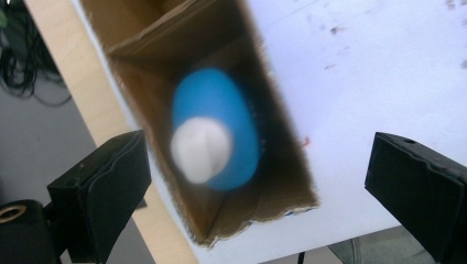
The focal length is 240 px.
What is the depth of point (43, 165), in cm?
125.4
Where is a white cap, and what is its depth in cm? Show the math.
Pixel: (202, 140)
Opposite edges: (180, 168), (223, 125)
Span in pixels = √((223 − 180)² + (168 − 125)²) = 61 px
Real span ≈ 3.2 cm
Depth = focal length × real span / span in pixels = 240 × 3.2 / 61 = 12.6 cm
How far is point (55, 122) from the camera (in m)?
1.194
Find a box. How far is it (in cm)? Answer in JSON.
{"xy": [167, 37], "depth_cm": 17.5}
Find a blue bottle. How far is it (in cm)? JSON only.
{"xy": [215, 145], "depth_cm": 12.1}
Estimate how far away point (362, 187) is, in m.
0.302
